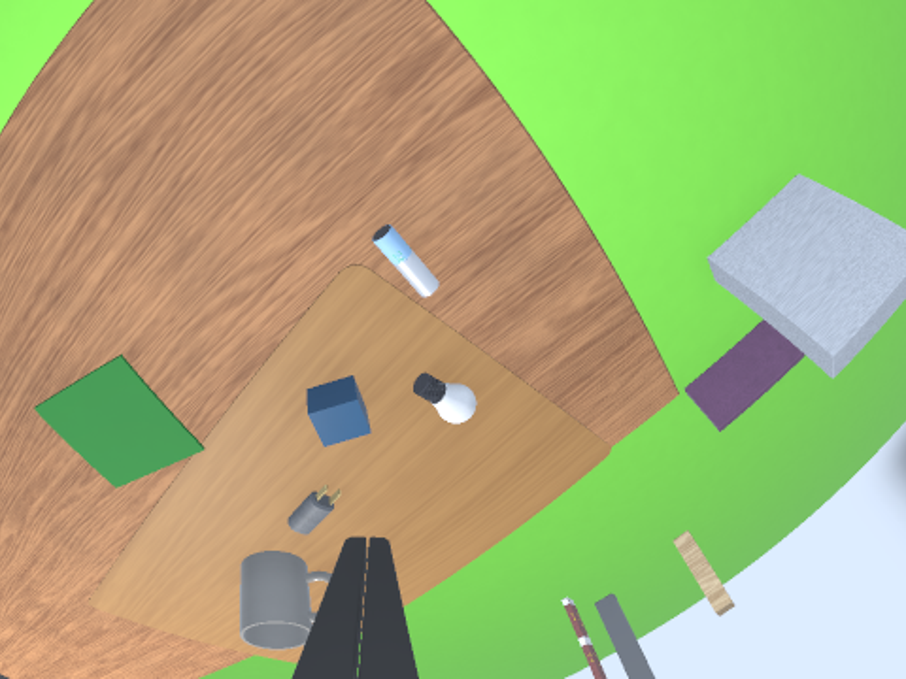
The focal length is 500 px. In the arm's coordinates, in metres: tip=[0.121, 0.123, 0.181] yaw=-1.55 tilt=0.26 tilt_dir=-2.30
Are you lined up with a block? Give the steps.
Block: at (338, 412)
Spot straight below the gripper: (325, 250)
Gap right in the image ≈ -0.001 m
Gap up in the image ≈ -0.103 m
Image right, in the arm's axes = (cos(yaw), sin(yaw)) = (cos(-1.55), sin(-1.55)) = (0.021, -1.000)
Image up, in the arm's axes = (-sin(yaw), cos(yaw)) = (1.000, 0.021)
Move = gap right × image right + gap up × image up = -0.001 × (0.021, -1.000) + (-0.103) × (1.000, 0.021) = (-0.103, -0.001) m
Goal = tip + move = (0.121, 0.123) + (-0.103, -0.001) = (0.018, 0.122) m
Distance to move = √((-0.103)² + (-0.001)²) = 0.103 m
Lined up (within 0.02 m)? 0.103 ≥ 0.02, so no
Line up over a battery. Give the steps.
Battery: at (404, 261)
Spot straight below the gripper: (325, 250)
Gap right in the image ≈ 0.046 m
Gap up in the image ≈ -0.005 m
Image right, in the arm's axes = (cos(yaw), sin(yaw)) = (cos(-1.55), sin(-1.55)) = (0.021, -1.000)
Image up, in the arm's axes = (-sin(yaw), cos(yaw)) = (1.000, 0.021)
Move = gap right × image right + gap up × image up = 0.046 × (0.021, -1.000) + (-0.005) × (1.000, 0.021) = (-0.004, -0.046) m
Goal = tip + move = (0.121, 0.123) + (-0.004, -0.046) = (0.117, 0.077) m
Distance to move = √((-0.004)² + (-0.046)²) = 0.046 m
Already lined up (within 0.02 m)? 0.046 ≥ 0.02, so no
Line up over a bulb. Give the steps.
Bulb: at (446, 398)
Spot straight below the gripper: (325, 250)
Gap right in the image ≈ 0.073 m
Gap up in the image ≈ -0.107 m
Image right, in the arm's axes = (cos(yaw), sin(yaw)) = (cos(-1.55), sin(-1.55)) = (0.021, -1.000)
Image up, in the arm's axes = (-sin(yaw), cos(yaw)) = (1.000, 0.021)
Move = gap right × image right + gap up × image up = 0.073 × (0.021, -1.000) + (-0.107) × (1.000, 0.021) = (-0.105, -0.075) m
Goal = tip + move = (0.121, 0.123) + (-0.105, -0.075) = (0.016, 0.048) m
Distance to move = √((-0.105)² + (-0.075)²) = 0.129 m
Already lined up (within 0.02 m)? 0.129 ≥ 0.02, so no
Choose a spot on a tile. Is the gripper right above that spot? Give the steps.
Tile: at (117, 423)
Spot straight below the gripper: (325, 250)
Gap right in the image ≈ -0.169 m
Gap up in the image ≈ -0.116 m
Image right, in the arm's axes = (cos(yaw), sin(yaw)) = (cos(-1.55), sin(-1.55)) = (0.021, -1.000)
Image up, in the arm's axes = (-sin(yaw), cos(yaw)) = (1.000, 0.021)
Move = gap right × image right + gap up × image up = -0.169 × (0.021, -1.000) + (-0.116) × (1.000, 0.021) = (-0.120, 0.167) m
Goal = tip + move = (0.121, 0.123) + (-0.120, 0.167) = (0.001, 0.290) m
Distance to move = √((-0.120)² + 0.167²) = 0.206 m
Lined up (within 0.02 m)? 0.206 ≥ 0.02, so no
